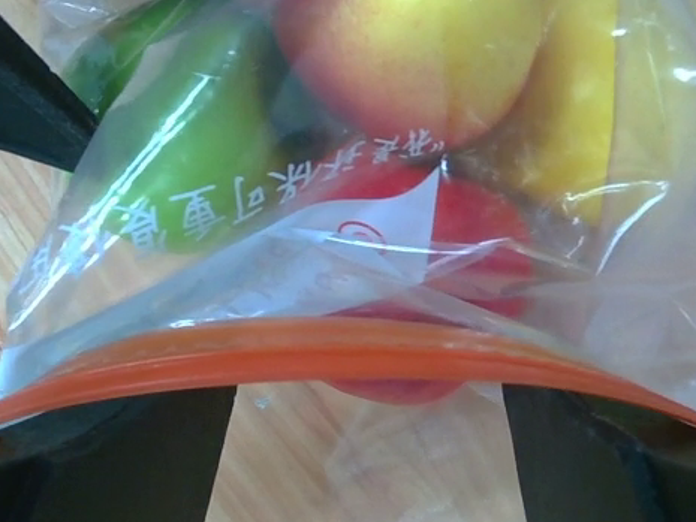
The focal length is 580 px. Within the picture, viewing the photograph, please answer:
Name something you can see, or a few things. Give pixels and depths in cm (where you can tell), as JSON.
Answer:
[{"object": "white label", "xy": [406, 220], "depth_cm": 12.0}, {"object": "orange-red zip strip", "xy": [325, 347]}]

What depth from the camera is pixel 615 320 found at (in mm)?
197

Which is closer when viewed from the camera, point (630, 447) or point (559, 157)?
point (630, 447)

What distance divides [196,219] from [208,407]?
4.2cm

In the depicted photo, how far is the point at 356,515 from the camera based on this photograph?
228mm

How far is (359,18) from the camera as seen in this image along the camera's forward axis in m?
0.12

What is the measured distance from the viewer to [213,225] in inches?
4.71

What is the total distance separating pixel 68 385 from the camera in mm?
89

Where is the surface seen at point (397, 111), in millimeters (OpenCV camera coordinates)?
(11, -32, 123)

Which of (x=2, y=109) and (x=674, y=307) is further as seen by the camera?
(x=674, y=307)

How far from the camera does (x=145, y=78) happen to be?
0.12m

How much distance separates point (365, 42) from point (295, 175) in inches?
1.20

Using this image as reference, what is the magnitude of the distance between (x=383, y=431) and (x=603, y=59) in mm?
152

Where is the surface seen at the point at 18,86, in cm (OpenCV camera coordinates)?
(-6.7, -3.6, 12.4)

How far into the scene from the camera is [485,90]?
0.13 meters

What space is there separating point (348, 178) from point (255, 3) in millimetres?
41

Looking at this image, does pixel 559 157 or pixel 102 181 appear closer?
pixel 102 181

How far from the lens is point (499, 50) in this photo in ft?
0.41
